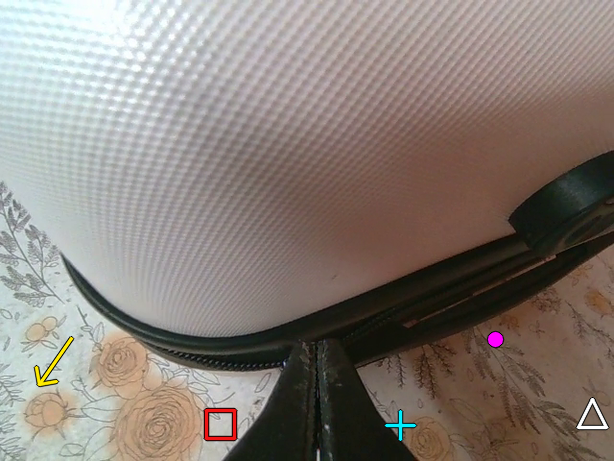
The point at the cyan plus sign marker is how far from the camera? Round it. About 20 cm.
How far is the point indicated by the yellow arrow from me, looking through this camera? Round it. About 19 cm.
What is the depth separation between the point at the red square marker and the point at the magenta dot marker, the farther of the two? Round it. About 4 cm.
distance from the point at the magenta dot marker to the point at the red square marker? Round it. About 17 cm.
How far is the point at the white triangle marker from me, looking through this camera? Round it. About 22 cm.
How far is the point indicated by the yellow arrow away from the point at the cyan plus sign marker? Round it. About 19 cm.
